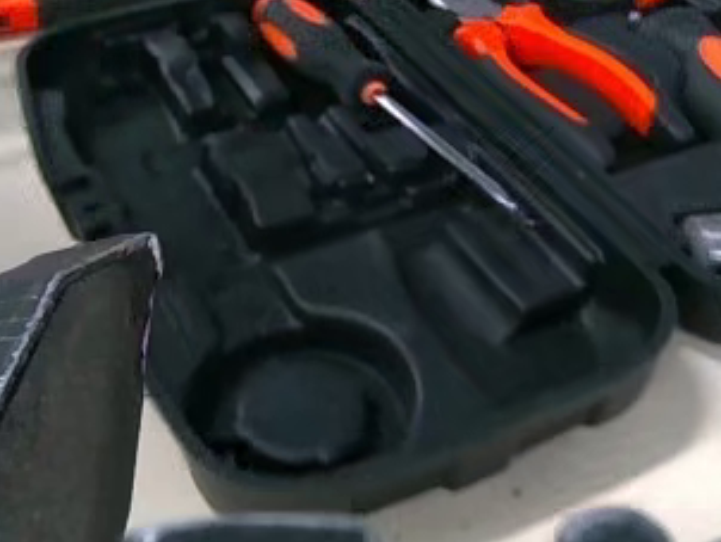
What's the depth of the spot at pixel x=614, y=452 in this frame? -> 9.8 in
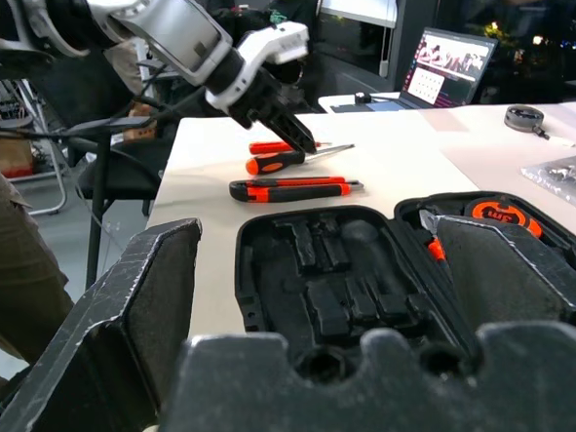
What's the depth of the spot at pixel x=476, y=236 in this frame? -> 3.3 in
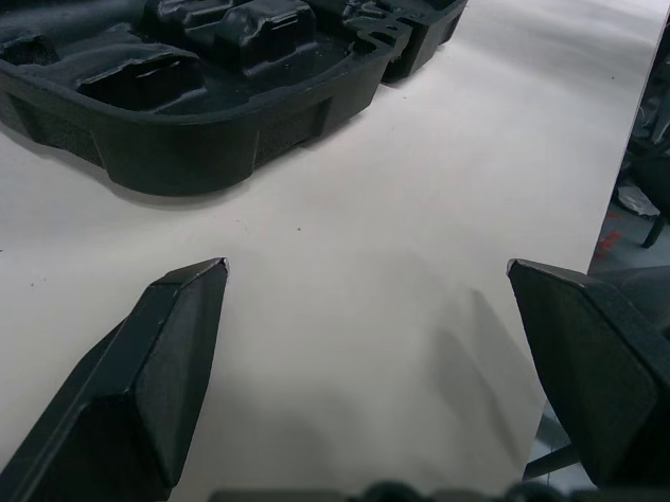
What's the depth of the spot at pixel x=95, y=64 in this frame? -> 4.7 in
